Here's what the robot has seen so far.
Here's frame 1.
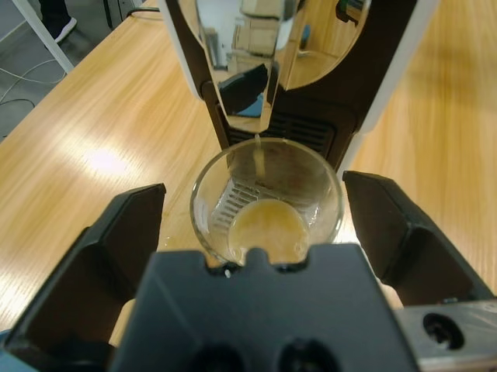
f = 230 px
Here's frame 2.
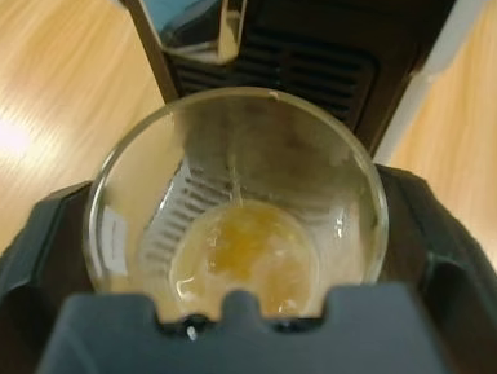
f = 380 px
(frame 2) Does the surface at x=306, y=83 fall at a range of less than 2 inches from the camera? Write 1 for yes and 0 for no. 0
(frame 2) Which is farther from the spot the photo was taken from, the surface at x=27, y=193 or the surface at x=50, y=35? the surface at x=50, y=35
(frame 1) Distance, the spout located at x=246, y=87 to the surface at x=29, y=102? 85.2 inches
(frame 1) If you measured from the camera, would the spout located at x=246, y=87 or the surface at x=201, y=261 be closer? the surface at x=201, y=261
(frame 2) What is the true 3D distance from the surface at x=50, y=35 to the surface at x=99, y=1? 1.8 inches
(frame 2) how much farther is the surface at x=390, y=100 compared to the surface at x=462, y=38 0.9 inches
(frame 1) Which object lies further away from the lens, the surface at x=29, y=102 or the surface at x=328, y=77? the surface at x=29, y=102
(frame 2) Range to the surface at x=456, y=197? 8.2 inches
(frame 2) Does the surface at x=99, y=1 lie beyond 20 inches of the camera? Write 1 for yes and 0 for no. 0
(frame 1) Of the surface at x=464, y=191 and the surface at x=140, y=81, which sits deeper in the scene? the surface at x=140, y=81
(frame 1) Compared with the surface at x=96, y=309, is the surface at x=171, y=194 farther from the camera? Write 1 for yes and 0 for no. 1
